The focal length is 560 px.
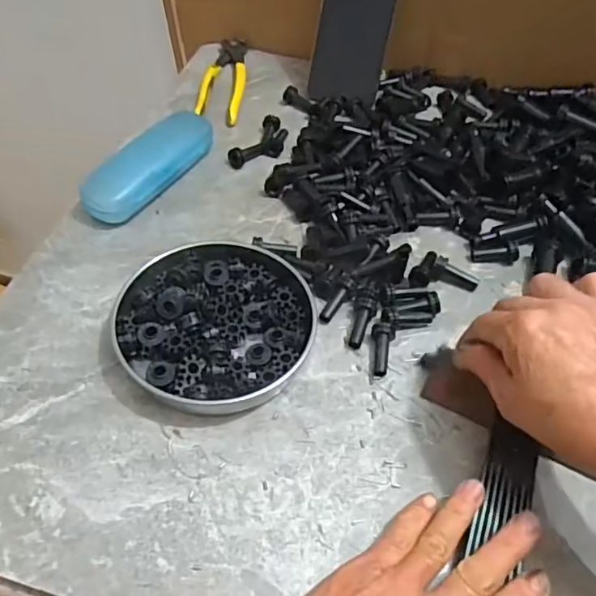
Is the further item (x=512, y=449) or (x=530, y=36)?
(x=530, y=36)

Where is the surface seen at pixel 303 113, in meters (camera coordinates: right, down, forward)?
(0.006, -0.202, 0.615)

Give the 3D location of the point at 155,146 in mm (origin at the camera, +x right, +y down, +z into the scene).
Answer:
(-130, -138, 511)

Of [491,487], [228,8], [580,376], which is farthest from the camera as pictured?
[228,8]

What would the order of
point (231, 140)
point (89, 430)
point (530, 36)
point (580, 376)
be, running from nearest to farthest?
point (580, 376) < point (89, 430) < point (231, 140) < point (530, 36)

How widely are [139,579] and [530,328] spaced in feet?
0.83

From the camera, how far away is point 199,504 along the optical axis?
33.8 cm

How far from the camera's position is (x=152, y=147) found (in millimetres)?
510

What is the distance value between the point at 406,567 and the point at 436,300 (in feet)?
0.66

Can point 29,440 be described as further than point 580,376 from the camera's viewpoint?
Yes

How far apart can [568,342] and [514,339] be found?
0.086 feet

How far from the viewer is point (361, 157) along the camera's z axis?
0.55 metres

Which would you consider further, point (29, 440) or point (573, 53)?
point (573, 53)

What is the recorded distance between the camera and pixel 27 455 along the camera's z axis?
35.2cm

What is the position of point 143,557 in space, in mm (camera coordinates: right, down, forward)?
(-87, 147, 317)

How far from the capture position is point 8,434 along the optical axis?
36.2 cm

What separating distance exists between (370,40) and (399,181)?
0.606 feet

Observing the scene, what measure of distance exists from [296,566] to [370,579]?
0.05 meters

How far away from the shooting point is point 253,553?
12.69 inches

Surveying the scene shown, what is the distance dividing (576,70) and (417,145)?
0.25m

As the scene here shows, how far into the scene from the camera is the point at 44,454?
35.3cm

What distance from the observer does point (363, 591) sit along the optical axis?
0.28 meters

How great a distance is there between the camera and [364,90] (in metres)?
0.62
